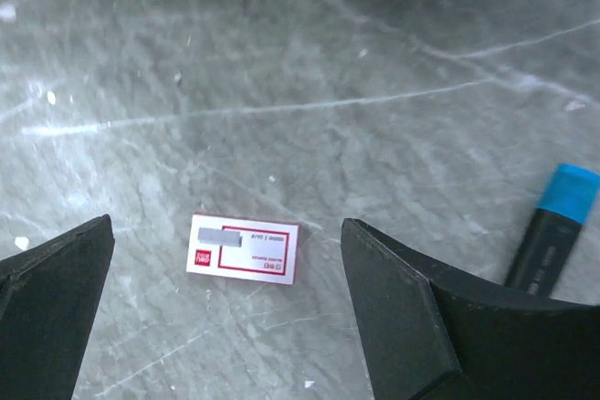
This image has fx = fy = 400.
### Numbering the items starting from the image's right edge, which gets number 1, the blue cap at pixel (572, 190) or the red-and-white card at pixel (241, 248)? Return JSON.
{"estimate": "the blue cap"}

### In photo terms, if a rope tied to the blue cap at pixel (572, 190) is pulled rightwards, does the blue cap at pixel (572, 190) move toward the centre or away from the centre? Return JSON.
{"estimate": "away from the centre"}

